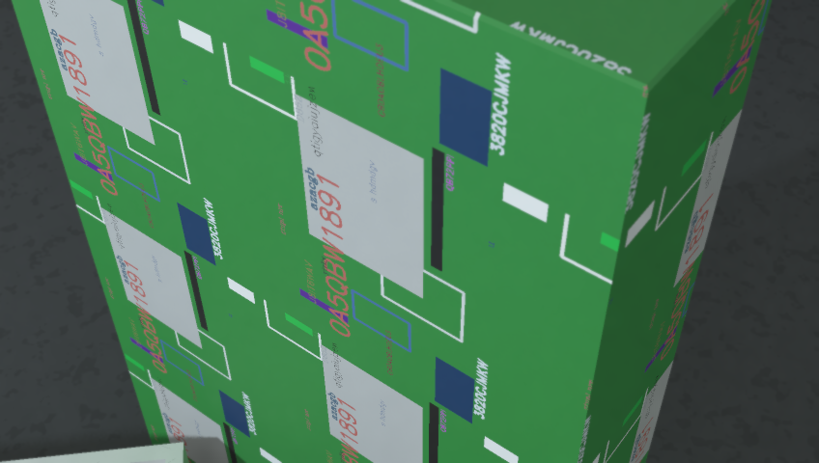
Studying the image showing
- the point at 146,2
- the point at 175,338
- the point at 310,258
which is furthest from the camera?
the point at 175,338

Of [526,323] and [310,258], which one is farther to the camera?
[310,258]

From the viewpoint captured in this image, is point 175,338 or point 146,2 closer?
point 146,2

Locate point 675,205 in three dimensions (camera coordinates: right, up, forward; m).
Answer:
(0.055, 0.005, 0.230)

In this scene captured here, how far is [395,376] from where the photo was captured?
0.29 metres

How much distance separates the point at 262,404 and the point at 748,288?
0.924 feet

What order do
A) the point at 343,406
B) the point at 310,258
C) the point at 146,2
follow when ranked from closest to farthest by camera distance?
the point at 146,2 < the point at 310,258 < the point at 343,406

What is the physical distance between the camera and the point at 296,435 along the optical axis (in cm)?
35.8

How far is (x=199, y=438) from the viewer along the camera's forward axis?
0.42 m

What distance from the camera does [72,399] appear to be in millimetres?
502

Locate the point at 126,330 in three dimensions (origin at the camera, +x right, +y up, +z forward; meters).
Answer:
(-0.101, -0.035, 0.398)

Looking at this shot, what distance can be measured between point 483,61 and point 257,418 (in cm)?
20.3

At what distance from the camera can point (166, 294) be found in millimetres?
355

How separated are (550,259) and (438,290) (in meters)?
0.04

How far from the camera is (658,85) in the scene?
0.18 metres

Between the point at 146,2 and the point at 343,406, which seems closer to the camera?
the point at 146,2

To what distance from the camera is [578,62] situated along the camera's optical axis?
7.37 inches

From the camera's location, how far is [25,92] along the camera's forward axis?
0.65 metres

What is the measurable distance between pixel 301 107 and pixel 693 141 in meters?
0.08

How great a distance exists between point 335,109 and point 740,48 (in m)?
0.08

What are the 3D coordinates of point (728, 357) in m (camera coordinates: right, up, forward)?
(0.147, -0.058, 0.515)

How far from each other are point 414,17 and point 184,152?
106 mm

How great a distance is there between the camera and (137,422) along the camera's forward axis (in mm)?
493
